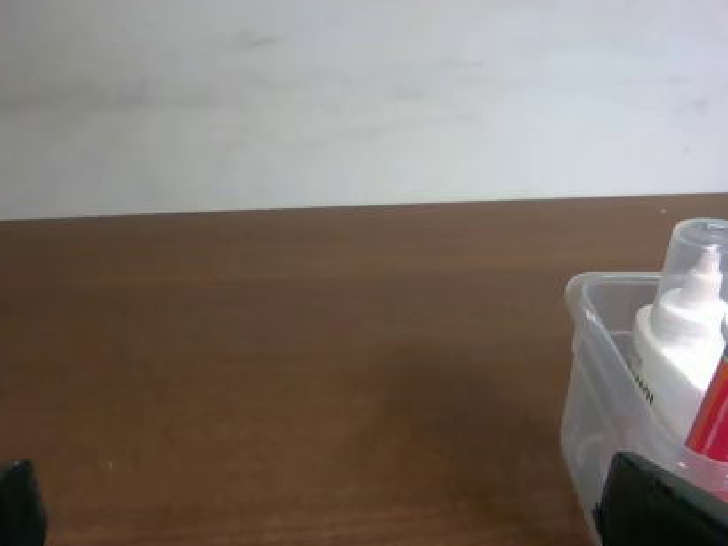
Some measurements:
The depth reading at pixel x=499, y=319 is 444 millimetres.
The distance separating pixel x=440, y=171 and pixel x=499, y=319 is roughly 230 millimetres.
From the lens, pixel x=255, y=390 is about 368 millimetres away.
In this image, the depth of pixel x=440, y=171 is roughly 623 millimetres.
